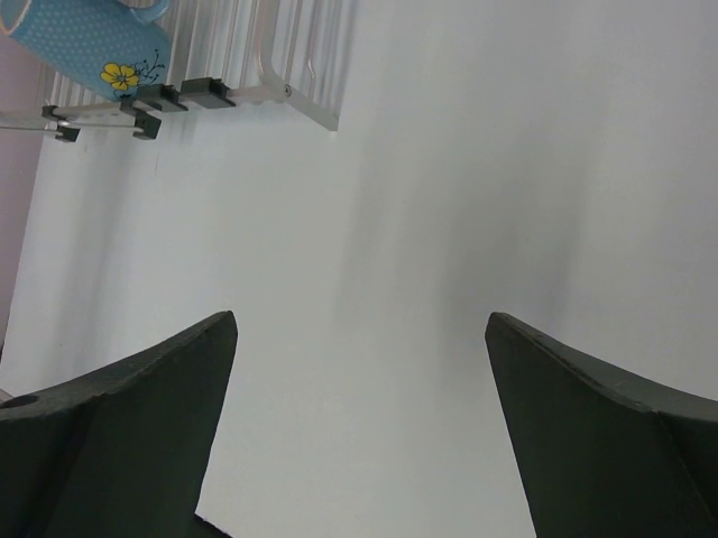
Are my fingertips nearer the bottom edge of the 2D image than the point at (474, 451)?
No.
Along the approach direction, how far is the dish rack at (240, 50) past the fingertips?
341 millimetres.
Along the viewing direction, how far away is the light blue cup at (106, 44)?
360 millimetres.
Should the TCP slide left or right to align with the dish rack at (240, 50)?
Left.
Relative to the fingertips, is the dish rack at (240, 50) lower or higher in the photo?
Higher.
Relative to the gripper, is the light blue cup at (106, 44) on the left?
Yes.
